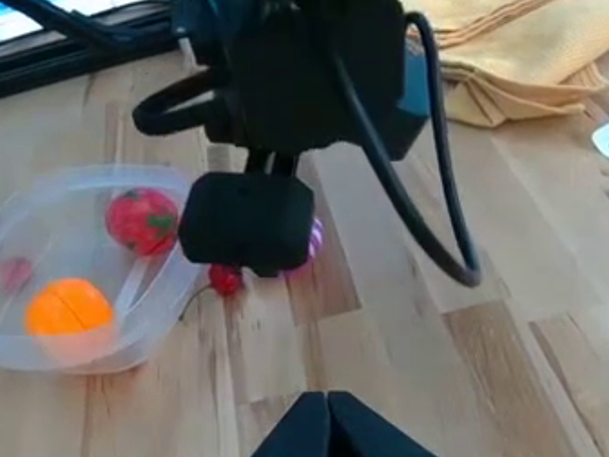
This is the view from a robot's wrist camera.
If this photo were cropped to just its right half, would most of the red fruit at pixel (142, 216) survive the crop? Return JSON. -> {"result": "no"}
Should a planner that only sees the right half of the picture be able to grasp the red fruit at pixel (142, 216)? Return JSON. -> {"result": "no"}
